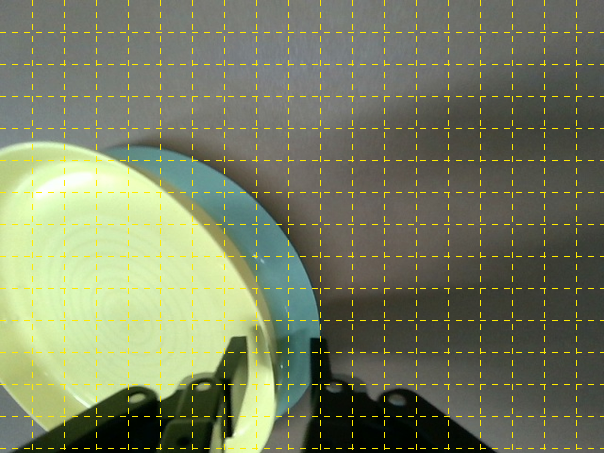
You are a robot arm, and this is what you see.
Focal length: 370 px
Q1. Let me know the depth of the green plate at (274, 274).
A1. About 17.0 cm.

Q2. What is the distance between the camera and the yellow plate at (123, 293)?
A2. About 19.5 cm.

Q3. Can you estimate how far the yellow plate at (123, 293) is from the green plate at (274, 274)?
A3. roughly 8.8 cm

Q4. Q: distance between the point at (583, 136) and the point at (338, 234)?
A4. It comes to 9.5 cm.

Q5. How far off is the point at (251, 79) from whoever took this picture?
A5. The camera is 15.2 cm from the point at (251, 79).

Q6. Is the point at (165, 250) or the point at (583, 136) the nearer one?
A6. It's the point at (583, 136).

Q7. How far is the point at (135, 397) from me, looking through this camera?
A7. Looks like 11.0 cm.

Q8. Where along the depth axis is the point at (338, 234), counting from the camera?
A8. Looks like 16.2 cm.

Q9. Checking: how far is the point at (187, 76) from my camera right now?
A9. The camera is 16.1 cm from the point at (187, 76).

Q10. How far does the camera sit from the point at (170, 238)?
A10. It's 17.1 cm away.

